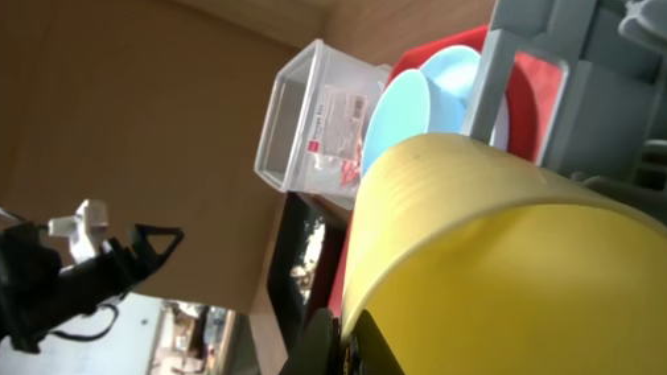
- point (412, 32)-to-point (111, 160) depth gap: 0.510m
- point (287, 40)-to-point (78, 358) depth gap: 1.250m
- point (391, 367)-to-point (307, 287) depth gap: 0.544m
